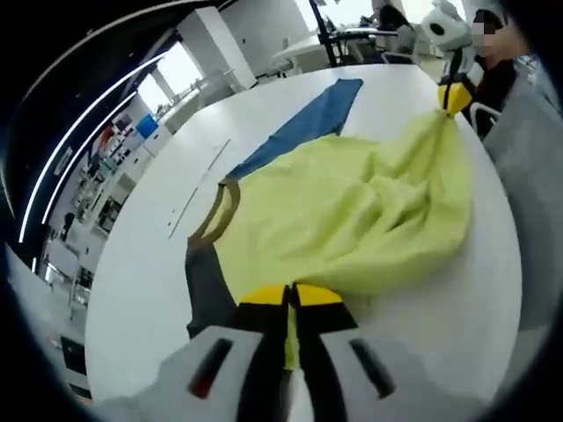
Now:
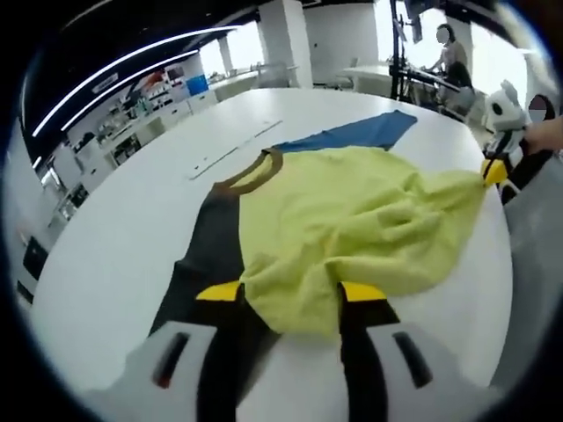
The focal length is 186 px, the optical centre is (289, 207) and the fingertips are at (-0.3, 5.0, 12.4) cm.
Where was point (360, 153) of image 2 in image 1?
[309, 151]
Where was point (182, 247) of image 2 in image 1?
[186, 309]
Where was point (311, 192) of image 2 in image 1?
[274, 216]
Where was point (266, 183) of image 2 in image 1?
[232, 220]
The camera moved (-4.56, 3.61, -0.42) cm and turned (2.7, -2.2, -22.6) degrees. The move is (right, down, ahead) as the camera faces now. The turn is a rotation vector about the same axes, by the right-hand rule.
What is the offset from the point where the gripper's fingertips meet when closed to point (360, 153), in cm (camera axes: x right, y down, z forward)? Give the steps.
In image 1: (309, 151)
Lens distortion: too large to triangulate
Depth ≈ 28.5 cm
Right of the camera ≈ 11.8 cm
Down from the camera ≈ -9.0 cm
Offset = (right, down, depth) − fingertips = (11.8, -9.0, 28.5) − (-0.3, 5.0, 12.4) = (12.1, -14.0, 16.1) cm
Between the fingers? no
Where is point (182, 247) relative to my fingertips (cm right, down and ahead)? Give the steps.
In image 1: (186, 309)
Lens distortion: too large to triangulate
Depth ≈ 22.0 cm
Right of the camera ≈ -14.6 cm
Down from the camera ≈ 5.5 cm
Offset = (right, down, depth) − fingertips = (-14.6, 5.5, 22.0) − (-0.3, 5.0, 12.4) = (-14.3, 0.5, 9.6) cm
Between the fingers? no
